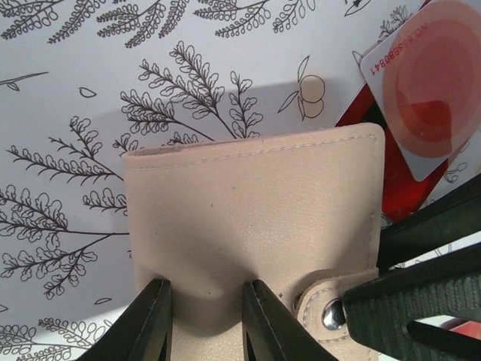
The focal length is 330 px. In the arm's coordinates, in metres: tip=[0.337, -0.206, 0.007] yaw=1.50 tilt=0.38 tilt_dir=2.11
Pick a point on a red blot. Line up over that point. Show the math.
Red blot: pixel (434, 83)
Where the gripper would land: (208, 297)
Gap right in the image ≈ 0.090 m
Gap up in the image ≈ 0.062 m
Image right, in the arm's axes = (cos(yaw), sin(yaw)) = (cos(1.50), sin(1.50)) = (0.071, 0.997)
Image up, in the arm's axes = (-sin(yaw), cos(yaw)) = (-0.997, 0.071)
Move = gap right * image right + gap up * image up = 0.090 * (0.071, 0.997) + 0.062 * (-0.997, 0.071) = (-0.055, 0.094) m
Target = tip + move = (0.337, -0.206) + (-0.055, 0.094) = (0.282, -0.112) m
Length of the move = sqrt((-0.055)^2 + 0.094^2) = 0.109 m
Lined up already (within 0.02 m)? 0.109 >= 0.02, so no
